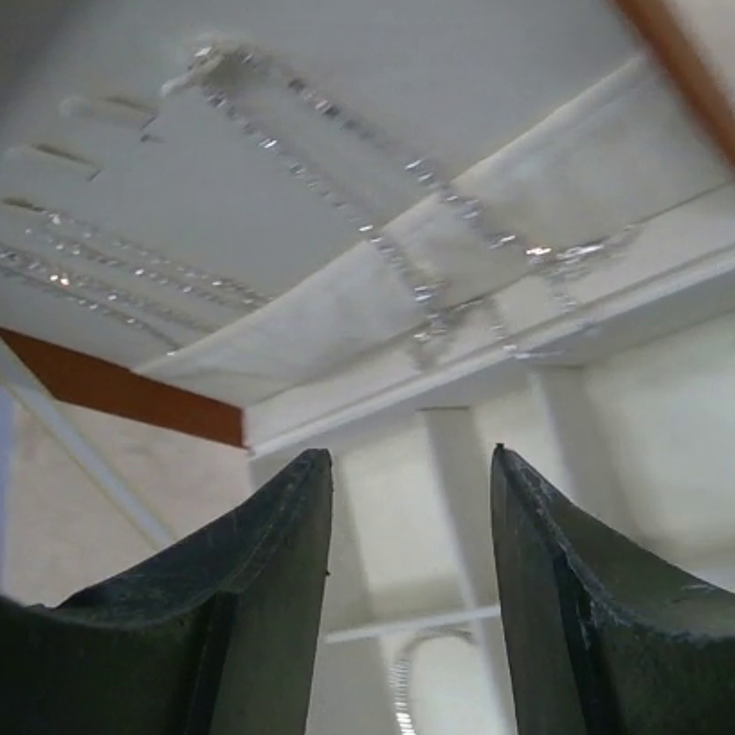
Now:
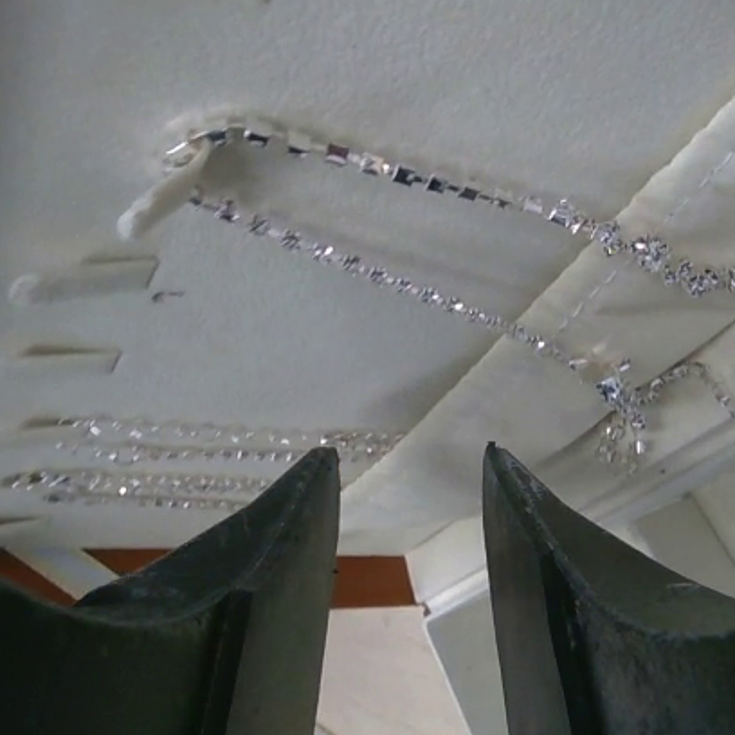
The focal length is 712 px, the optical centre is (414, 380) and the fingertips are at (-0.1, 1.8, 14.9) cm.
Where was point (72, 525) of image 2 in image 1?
out of view
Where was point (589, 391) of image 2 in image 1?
[411, 295]
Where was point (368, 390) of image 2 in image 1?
[260, 252]
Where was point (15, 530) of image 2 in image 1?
out of view
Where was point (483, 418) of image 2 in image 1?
[336, 296]
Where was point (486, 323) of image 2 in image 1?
[357, 225]
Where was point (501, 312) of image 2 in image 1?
[368, 221]
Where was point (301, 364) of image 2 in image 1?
[224, 217]
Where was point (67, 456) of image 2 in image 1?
[22, 237]
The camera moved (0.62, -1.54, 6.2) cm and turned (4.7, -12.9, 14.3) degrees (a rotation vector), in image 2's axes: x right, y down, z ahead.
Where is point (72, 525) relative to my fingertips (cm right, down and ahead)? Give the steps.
Same point in image 1: out of view, so can't triangulate
Depth: about 17.3 cm
Right of the camera = (x - centre x) * depth / focal length = (72 - 414) * 17.3 / 712 = -8.3 cm
Down from the camera = (y - centre y) * depth / focal length = (525 - 380) * 17.3 / 712 = 3.5 cm
From the fingertips = (right, down, depth) - fingertips = (-8.3, 3.5, 17.3) - (-0.1, 1.8, 14.9) = (-8.2, 1.7, 2.4) cm
Between the fingers? no
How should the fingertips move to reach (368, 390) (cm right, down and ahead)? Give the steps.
Same point in image 1: (260, 252)
Lens distortion: small
Without the rotation = (260, 252) rotated by (-4.7, 12.9, -14.3) degrees = (403, 335)
Shift in y = 335 - 390 = -55 px
Pixels from centre = 335 - 380 = -45 px
Depth = (focal length * move down - pixels from centre * move ahead) / shift = (712 * (-1.54) - (-45) * 6.2) / (-55) = (-1096.48 - (-279)) / (-55) = -817.48 / (-55) = 14.9 cm
Right of the camera = (x - centre x) * depth / focal length = (368 - 414) * 14.9 / 712 = -1.0 cm
Down from the camera = (y - centre y) * depth / focal length = (390 - 380) * 14.9 / 712 = 0.2 cm
From the fingertips = (right, down, depth) - fingertips = (-1.0, 0.2, 14.9) - (-0.1, 1.8, 14.9) = (-0.9, -1.6, 0.0) cm
Between the fingers? maybe
